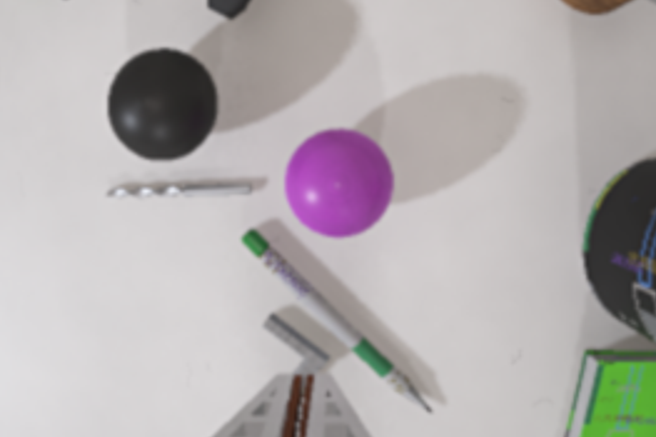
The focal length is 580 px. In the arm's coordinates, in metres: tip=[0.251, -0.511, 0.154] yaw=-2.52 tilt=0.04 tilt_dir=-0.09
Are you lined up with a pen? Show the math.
Pen: at (330, 315)
Going straight down, the gripper lands at: (323, 304)
Error right in the picture ≈ 0.003 m
Error up in the picture ≈ -0.005 m
Picture right, in the arm's axes = (cos(yaw), sin(yaw)) = (cos(-2.52), sin(-2.52)) = (-0.813, -0.582)
Picture up, in the arm's axes = (-sin(yaw), cos(yaw)) = (0.582, -0.813)
Move = error right × picture right + error up × picture up = 0.003 × (-0.813, -0.582) + (-0.005) × (0.582, -0.813) = (-0.005, 0.002) m
New position = tip + move = (0.251, -0.511) + (-0.005, 0.002) = (0.246, -0.509) m
Distance to move = √((-0.005)² + 0.002²) = 0.005 m
Lined up (within 0.02 m)? 0.005 < 0.02, so yes
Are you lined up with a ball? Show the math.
Ball: at (337, 183)
Going straight down, the gripper lands at: (323, 304)
Error right in the picture ≈ 0.008 m
Error up in the picture ≈ 0.050 m
Picture right, in the arm's axes = (cos(yaw), sin(yaw)) = (cos(-2.52), sin(-2.52)) = (-0.813, -0.582)
Picture up, in the arm's axes = (-sin(yaw), cos(yaw)) = (0.582, -0.813)
Move = error right × picture right + error up × picture up = 0.008 × (-0.813, -0.582) + 0.050 × (0.582, -0.813) = (0.023, -0.045) m
New position = tip + move = (0.251, -0.511) + (0.023, -0.045) = (0.274, -0.556) m
Distance to move = √(0.023² + (-0.045)²) = 0.051 m
Lined up (within 0.02 m)? 0.051 ≥ 0.02, so no
